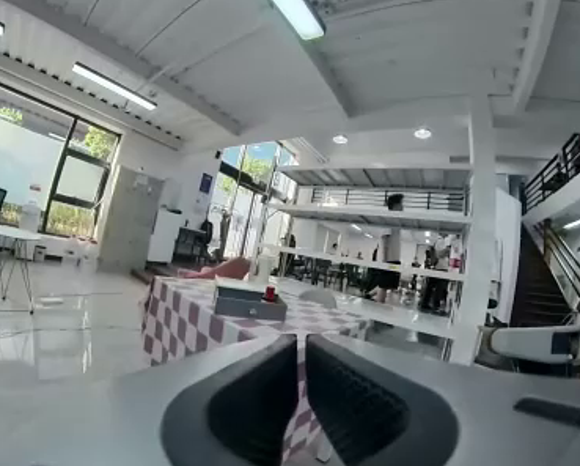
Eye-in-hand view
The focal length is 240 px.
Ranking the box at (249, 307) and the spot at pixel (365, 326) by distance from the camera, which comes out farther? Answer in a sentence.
The spot at pixel (365, 326) is further away.
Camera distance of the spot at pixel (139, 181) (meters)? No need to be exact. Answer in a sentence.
It's about 3.9 m away.
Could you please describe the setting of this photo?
It is a bright, open indoor workspace with large windows, a staircase and a glossy floor.
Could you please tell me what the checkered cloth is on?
A table
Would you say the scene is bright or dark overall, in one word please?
Bright
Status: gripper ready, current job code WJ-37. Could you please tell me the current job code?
WJ-37
